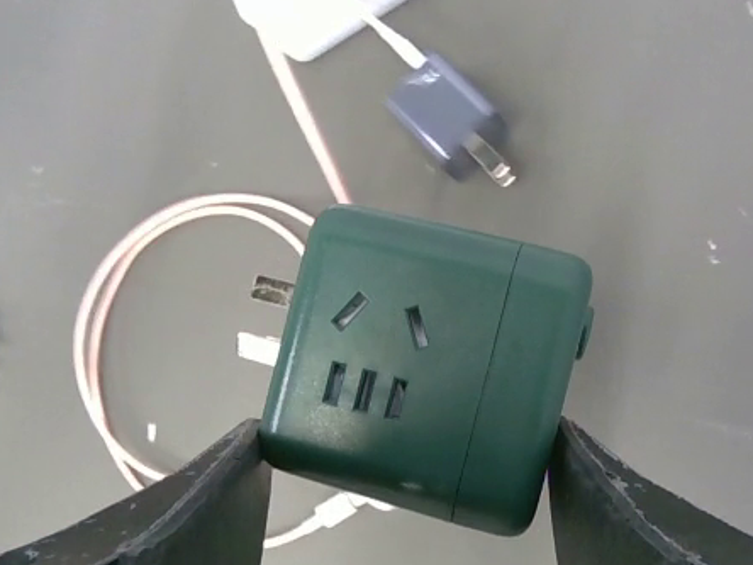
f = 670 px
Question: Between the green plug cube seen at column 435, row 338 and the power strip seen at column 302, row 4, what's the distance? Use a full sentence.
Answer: From the green plug cube seen at column 435, row 338 to the power strip seen at column 302, row 4 it is 18.4 cm.

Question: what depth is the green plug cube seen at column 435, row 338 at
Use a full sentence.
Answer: The green plug cube seen at column 435, row 338 sits 12.7 cm from the camera.

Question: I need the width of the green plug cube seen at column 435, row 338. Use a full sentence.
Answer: The green plug cube seen at column 435, row 338 is roughly 5.5 cm across.

